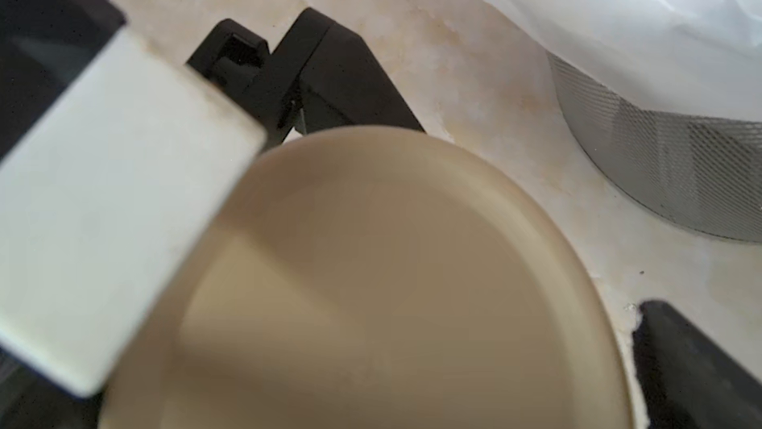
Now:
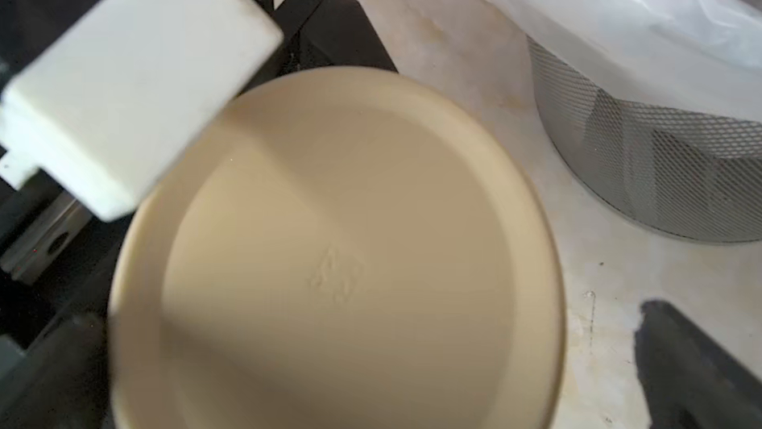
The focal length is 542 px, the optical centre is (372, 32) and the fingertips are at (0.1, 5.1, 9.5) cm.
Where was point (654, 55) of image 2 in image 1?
[682, 60]
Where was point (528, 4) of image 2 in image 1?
[530, 7]
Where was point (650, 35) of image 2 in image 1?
[675, 37]
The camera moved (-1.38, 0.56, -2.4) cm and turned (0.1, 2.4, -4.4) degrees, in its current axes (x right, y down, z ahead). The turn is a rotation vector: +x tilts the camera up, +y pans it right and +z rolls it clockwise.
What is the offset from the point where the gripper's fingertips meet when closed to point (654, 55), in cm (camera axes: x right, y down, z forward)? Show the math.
Same point in image 1: (682, 60)
Lens distortion: small
Without the rotation = (682, 60) rotated by (-0.1, -2.4, 4.4) degrees = (650, 83)
Shift in y = 83 − 55 = 28 px
Pixels from centre = 83 − 32 = 51 px
Depth = (focal length × move down − pixels from centre × move ahead) ÷ shift = (542 × 0.56 − 51 × (-2.4)) ÷ 28 = (303.52 − (-122.4)) ÷ 28 = 425.92 ÷ 28 = 15.2 cm
Right of the camera = (x − centre x) × depth ÷ focal length = (654 − 372) × 15.2 ÷ 542 = 7.9 cm
Down from the camera = (y − centre y) × depth ÷ focal length = (55 − 32) × 15.2 ÷ 542 = 0.6 cm
Offset = (right, down, depth) − fingertips = (7.9, 0.6, 15.2) − (0.1, 5.1, 9.5) = (7.8, -4.5, 5.7) cm
Would closing now pinch that exact spot? no
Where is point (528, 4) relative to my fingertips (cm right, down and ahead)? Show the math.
Same point in image 1: (530, 7)
Lens distortion: small
Without the rotation = (530, 7) rotated by (-0.1, -2.4, 4.4) degrees = (507, 19)
Shift in x = 507 − 528 = -21 px
Pixels from centre = 507 − 372 = 135 px
Depth = (focal length × move right − pixels from centre × move ahead) ÷ shift = (542 × (-1.38) − 135 × (-2.4)) ÷ (-21) = (-747.96 − (-324)) ÷ (-21) = -423.96 ÷ (-21) = 20.2 cm
Right of the camera = (x − centre x) × depth ÷ focal length = (528 − 372) × 20.2 ÷ 542 = 5.8 cm
Down from the camera = (y − centre y) × depth ÷ focal length = (4 − 32) × 20.2 ÷ 542 = -1.0 cm
Offset = (right, down, depth) − fingertips = (5.8, -1.0, 20.2) − (0.1, 5.1, 9.5) = (5.7, -6.1, 10.7) cm
Would closing now pinch that exact spot? no
